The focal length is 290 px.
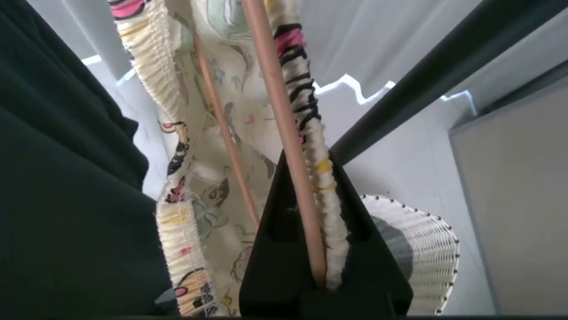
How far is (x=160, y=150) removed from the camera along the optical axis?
1.050 meters

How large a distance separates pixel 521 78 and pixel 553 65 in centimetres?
10.9

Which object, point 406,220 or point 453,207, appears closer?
point 406,220

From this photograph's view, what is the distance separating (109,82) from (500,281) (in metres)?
1.673

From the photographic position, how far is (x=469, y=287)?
3.660 ft

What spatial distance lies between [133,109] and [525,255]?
1.516m

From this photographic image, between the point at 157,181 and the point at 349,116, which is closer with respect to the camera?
the point at 157,181

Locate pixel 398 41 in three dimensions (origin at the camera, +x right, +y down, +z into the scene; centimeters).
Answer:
(40.3, -41.2, 99.1)

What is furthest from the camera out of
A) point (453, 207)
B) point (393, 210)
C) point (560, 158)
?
point (453, 207)

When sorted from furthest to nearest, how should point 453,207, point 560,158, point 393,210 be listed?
point 453,207, point 560,158, point 393,210

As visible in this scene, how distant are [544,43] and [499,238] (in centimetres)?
73.5

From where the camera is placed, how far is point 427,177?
124.3cm

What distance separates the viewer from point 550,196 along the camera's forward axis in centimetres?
94.0

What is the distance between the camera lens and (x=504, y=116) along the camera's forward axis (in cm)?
109.8

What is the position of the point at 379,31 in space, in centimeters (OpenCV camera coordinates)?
(32.4, -42.8, 95.0)

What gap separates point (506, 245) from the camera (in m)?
1.070

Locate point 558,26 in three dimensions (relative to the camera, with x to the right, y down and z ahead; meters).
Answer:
(0.925, -0.446, 0.945)

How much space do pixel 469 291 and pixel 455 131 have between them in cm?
67.7

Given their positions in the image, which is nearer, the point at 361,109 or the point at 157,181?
the point at 157,181

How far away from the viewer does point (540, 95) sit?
985mm

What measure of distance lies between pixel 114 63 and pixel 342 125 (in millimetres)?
905

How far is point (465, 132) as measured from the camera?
125.4cm

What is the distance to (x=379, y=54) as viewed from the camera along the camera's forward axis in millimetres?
1063
